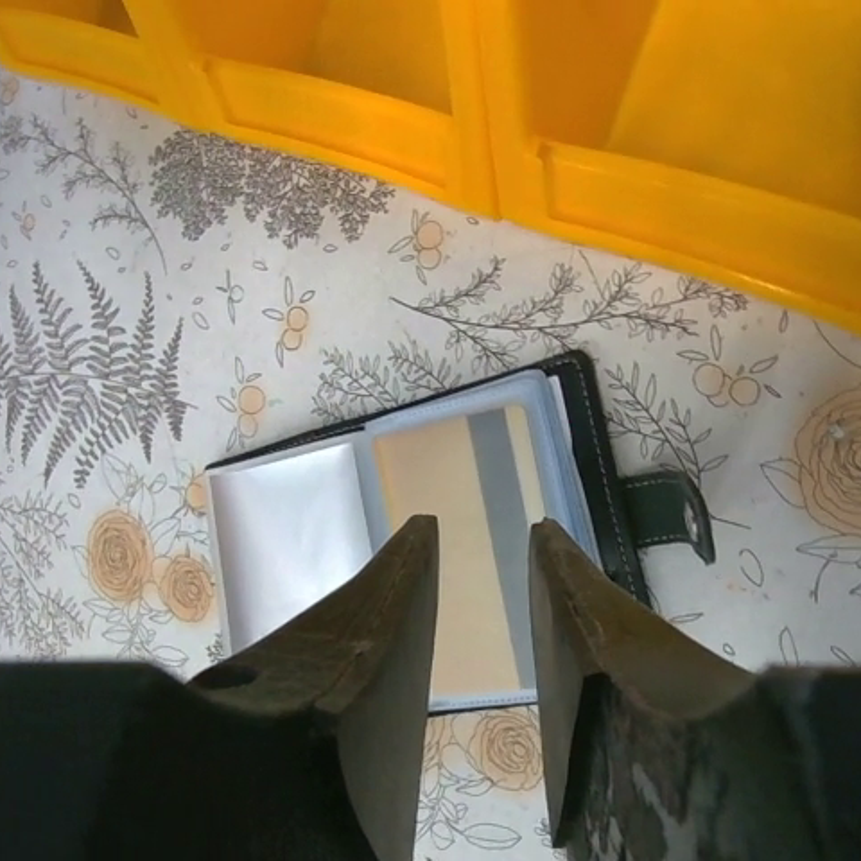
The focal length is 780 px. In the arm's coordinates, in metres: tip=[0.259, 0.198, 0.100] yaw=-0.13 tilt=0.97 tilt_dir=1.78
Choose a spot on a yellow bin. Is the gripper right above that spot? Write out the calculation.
Yellow bin: at (818, 151)
Spot straight below the gripper: (620, 505)
Gap right in the image ~ 0.056 m
Gap up in the image ~ 0.097 m
Image right, in the arm's axes = (cos(yaw), sin(yaw)) = (cos(-0.13), sin(-0.13)) = (0.992, -0.130)
Image up, in the arm's axes = (-sin(yaw), cos(yaw)) = (0.130, 0.992)
Move = gap right * image right + gap up * image up = 0.056 * (0.992, -0.130) + 0.097 * (0.130, 0.992) = (0.068, 0.089) m
Target = tip + move = (0.259, 0.198) + (0.068, 0.089) = (0.327, 0.287) m
Length of the move = sqrt(0.068**2 + 0.089**2) = 0.112 m
Lined up (within 0.02 m)? 0.112 >= 0.02, so no
